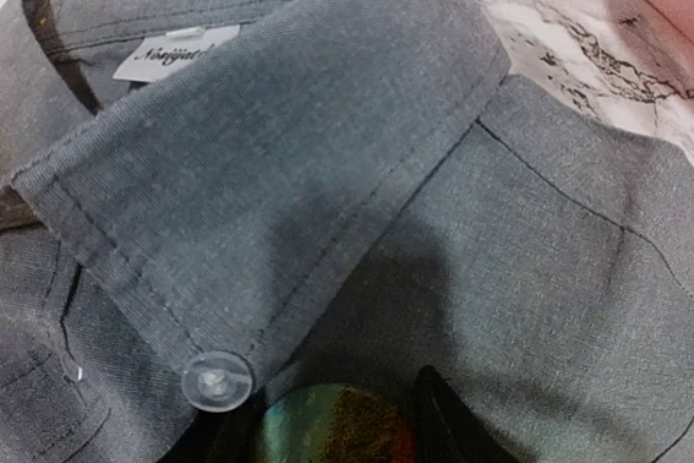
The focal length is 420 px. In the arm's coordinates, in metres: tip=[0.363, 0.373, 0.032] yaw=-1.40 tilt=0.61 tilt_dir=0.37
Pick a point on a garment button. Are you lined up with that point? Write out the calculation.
Garment button: pixel (218, 379)
Spot straight below the gripper: (332, 387)
Offset right in the picture ~ -0.014 m
Offset up in the picture ~ 0.014 m
Picture right, in the arm's axes = (cos(yaw), sin(yaw)) = (cos(-1.40), sin(-1.40)) = (0.170, -0.985)
Picture up, in the arm's axes = (-sin(yaw), cos(yaw)) = (0.985, 0.170)
Move = offset right * picture right + offset up * picture up = -0.014 * (0.170, -0.985) + 0.014 * (0.985, 0.170) = (0.011, 0.016) m
Goal = tip + move = (0.363, 0.373) + (0.011, 0.016) = (0.374, 0.389) m
Distance to move = sqrt(0.011**2 + 0.016**2) = 0.019 m
Lined up (within 0.02 m)? 0.019 < 0.02, so yes
